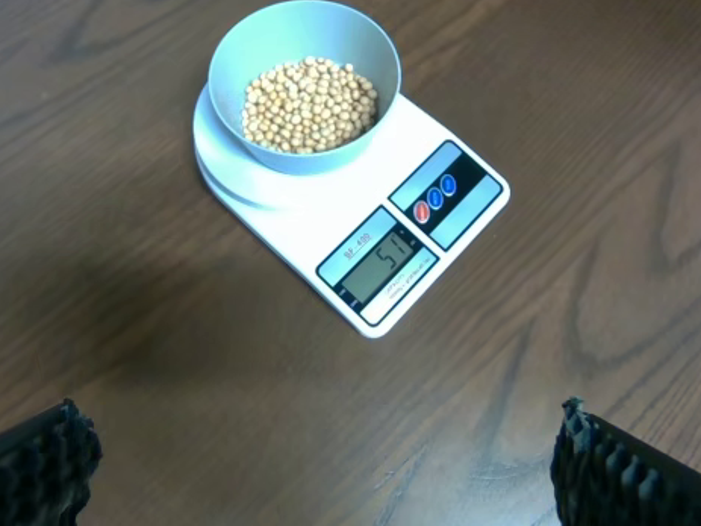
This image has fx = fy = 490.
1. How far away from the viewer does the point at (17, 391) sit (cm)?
About 31.7cm.
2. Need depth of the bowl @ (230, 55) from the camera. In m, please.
About 0.321m.
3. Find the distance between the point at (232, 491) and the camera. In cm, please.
About 30.1cm.
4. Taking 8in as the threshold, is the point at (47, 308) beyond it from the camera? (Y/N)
Y.
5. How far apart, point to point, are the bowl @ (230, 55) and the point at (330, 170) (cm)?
About 10.1cm.
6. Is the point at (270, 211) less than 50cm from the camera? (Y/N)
Y.
